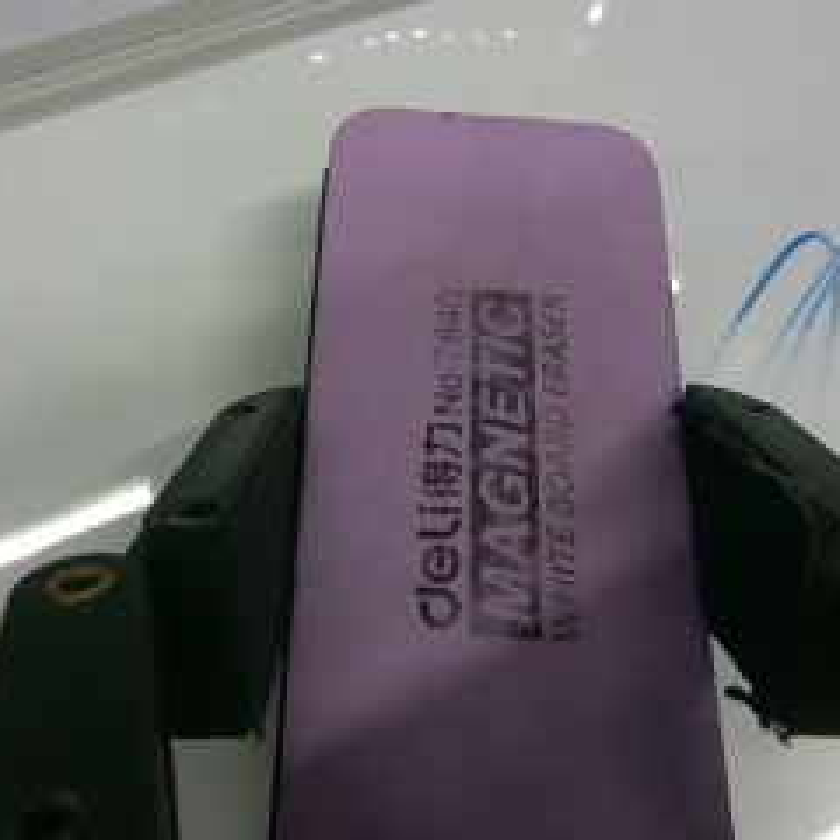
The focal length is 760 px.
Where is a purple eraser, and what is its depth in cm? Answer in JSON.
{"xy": [505, 705], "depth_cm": 7.9}
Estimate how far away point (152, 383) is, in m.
0.130
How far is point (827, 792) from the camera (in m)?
0.113
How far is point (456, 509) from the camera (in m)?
0.086
